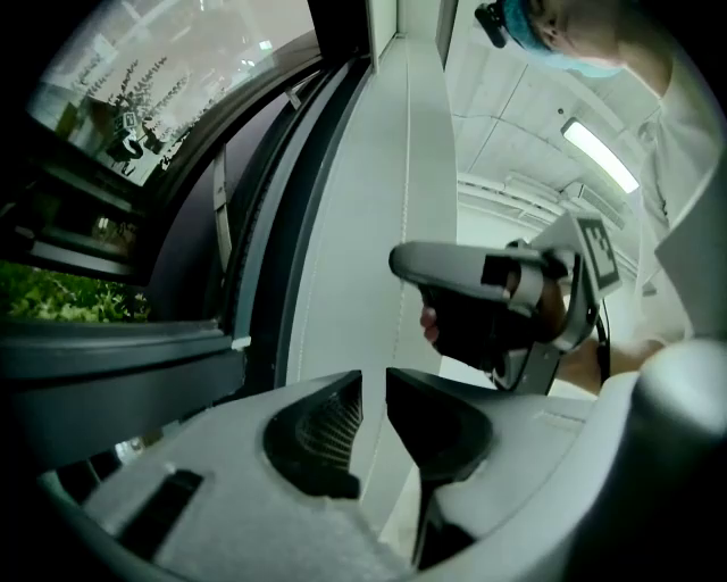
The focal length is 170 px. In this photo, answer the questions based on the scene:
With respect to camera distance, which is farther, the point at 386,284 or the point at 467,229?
the point at 467,229

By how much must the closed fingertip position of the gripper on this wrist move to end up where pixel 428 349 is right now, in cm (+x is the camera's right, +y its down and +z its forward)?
(8.0, 3.1, 11.6)

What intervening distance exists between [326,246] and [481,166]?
2142 mm

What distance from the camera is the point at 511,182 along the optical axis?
3.964 feet

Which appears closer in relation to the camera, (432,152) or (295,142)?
(295,142)

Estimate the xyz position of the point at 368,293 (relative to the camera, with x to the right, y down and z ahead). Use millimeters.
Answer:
(3, 6, 246)

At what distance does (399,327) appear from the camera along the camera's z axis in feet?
0.767

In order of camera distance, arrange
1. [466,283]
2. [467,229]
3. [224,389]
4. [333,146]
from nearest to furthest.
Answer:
[466,283], [224,389], [333,146], [467,229]

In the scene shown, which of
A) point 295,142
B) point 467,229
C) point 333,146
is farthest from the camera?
point 467,229

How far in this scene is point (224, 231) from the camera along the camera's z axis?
0.211 metres

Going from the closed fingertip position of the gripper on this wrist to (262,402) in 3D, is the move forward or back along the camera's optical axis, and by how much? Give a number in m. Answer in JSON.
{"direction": "back", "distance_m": 0.046}

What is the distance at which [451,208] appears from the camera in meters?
0.246

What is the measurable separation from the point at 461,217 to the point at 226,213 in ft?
6.781

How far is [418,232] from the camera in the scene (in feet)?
0.811

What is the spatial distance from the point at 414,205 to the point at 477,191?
174.7 cm

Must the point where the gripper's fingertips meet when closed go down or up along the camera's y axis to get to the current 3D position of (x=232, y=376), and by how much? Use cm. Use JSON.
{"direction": "down", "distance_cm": 6.4}

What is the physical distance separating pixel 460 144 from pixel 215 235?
2.033m

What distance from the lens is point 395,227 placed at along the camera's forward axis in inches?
9.94

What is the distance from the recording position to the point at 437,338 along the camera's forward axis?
0.140m

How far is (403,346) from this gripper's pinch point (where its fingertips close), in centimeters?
13.0

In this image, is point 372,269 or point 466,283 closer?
point 466,283

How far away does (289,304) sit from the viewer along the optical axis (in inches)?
8.97

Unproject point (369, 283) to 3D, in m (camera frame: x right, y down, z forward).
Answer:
(0.005, -0.009, 0.247)

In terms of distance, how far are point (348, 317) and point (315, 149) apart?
287 mm

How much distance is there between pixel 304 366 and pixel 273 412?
0.665ft

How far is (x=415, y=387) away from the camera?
0.260 ft

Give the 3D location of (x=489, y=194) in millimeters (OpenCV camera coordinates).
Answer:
(1234, -960, 1379)
